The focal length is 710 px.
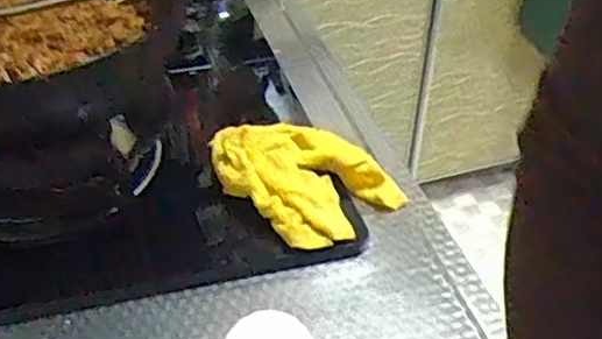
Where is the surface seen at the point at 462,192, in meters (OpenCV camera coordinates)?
(0.383, 0.056, 1.709)

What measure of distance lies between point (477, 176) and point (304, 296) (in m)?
1.264

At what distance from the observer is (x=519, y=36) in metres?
1.538

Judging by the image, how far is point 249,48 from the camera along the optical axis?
187.0cm

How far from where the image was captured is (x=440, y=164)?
5.424 feet

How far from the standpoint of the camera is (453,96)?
1.558 m

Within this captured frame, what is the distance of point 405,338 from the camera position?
1.609ft

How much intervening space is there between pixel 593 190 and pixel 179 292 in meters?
0.298

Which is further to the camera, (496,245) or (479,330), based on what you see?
(496,245)

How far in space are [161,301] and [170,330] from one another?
0.029 m

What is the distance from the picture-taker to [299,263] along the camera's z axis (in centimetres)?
54.0

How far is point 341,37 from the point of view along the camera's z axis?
136.8 centimetres

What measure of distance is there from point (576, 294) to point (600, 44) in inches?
4.86

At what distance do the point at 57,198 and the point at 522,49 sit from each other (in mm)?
1253

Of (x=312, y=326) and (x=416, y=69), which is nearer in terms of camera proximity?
(x=312, y=326)

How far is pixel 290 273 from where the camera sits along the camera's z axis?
1.762ft

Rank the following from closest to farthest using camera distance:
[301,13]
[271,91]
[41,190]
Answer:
[41,190], [301,13], [271,91]

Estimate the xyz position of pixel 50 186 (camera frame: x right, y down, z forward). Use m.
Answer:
(-0.194, 0.013, 0.544)

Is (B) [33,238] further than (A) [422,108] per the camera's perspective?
No

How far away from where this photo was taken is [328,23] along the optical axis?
133.1 centimetres

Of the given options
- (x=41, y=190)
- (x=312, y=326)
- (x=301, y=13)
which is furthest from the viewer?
(x=301, y=13)

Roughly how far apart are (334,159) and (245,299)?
0.150m

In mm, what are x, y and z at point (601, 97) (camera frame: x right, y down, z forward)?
(134, -32, 327)
